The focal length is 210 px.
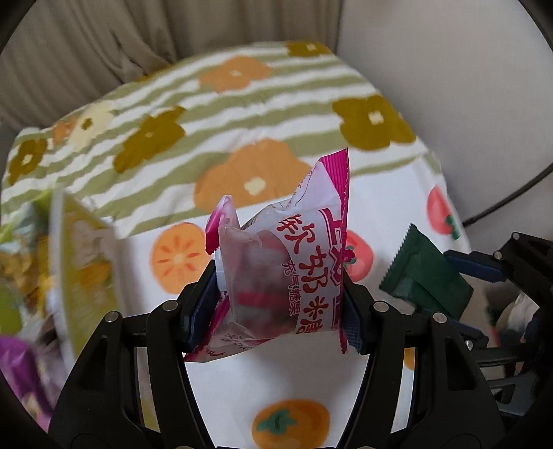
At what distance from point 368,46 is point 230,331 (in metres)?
1.13

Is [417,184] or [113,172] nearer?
[417,184]

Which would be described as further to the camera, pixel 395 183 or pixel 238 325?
pixel 395 183

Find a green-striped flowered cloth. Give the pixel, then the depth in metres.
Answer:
(242, 104), 0.614 metres

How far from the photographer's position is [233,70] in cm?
68.9

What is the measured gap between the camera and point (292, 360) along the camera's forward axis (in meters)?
0.20

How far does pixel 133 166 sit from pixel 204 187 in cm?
25.6

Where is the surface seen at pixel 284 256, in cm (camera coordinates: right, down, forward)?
(0.4, 1.8, 9.1)

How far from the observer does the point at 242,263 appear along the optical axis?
0.09m

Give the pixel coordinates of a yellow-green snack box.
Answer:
[83, 263]

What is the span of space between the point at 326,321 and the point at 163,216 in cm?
49.5

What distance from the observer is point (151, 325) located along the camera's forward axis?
62mm

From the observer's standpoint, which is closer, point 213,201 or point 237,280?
point 237,280

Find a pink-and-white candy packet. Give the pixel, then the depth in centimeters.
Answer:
(277, 263), 9.1 centimeters

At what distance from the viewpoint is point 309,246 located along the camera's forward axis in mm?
92

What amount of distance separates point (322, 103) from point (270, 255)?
2.216ft

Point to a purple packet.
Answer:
(21, 373)

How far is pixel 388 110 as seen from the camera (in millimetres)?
599

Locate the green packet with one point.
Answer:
[425,276]

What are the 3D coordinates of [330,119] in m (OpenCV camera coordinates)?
(0.168, -0.295, 0.603)

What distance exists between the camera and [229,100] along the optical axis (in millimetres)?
619

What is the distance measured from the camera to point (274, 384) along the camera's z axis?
7.31 inches
